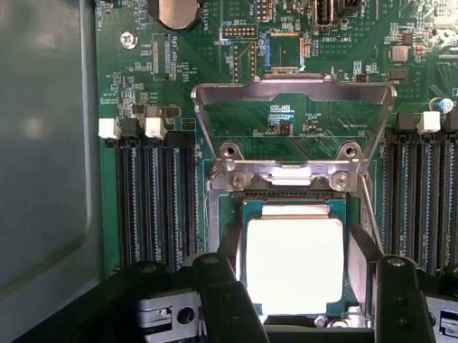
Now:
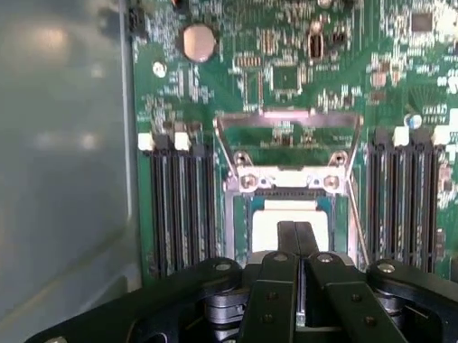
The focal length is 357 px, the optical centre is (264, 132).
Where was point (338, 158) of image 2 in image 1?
[348, 150]
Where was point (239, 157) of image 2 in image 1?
[227, 149]
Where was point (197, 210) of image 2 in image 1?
[174, 215]
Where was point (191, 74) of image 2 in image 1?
[169, 46]
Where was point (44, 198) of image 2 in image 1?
out of view
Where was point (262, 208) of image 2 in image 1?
[259, 215]
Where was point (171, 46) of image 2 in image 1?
[143, 11]
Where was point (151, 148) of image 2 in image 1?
[115, 136]
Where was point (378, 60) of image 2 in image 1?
[399, 31]
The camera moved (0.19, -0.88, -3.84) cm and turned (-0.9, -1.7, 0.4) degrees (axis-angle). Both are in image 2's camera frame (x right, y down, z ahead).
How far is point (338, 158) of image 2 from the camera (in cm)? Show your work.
In image 1: (348, 150)
Lens distortion: small
Corrected for the turn = (348, 150) rotated by (0.9, 1.7, -0.4) degrees = (359, 144)
Disparity in x = 359 - 338 = 21 px
Pixels from centre = 359 - 264 = 95 px
Depth = (focal length * move right - pixels from centre * move ahead) / disparity = (357 * 0.19 - 95 * (-3.84)) / 21 = (67.83 - (-364.8)) / 21 = 432.63 / 21 = 20.6 cm
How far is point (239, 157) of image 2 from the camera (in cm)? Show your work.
In image 1: (227, 149)
Lens distortion: small
Corrected for the turn = (227, 149) rotated by (0.9, 1.7, -0.4) degrees = (238, 144)
Disparity in y = 144 - 157 = -13 px
Pixels from centre = 144 - 132 = 12 px
Depth = (focal length * move down - pixels from centre * move ahead) / disparity = (357 * (-0.88) - 12 * (-3.84)) / (-13) = (-314.16 - (-46.08)) / (-13) = -268.08 / (-13) = 20.6 cm
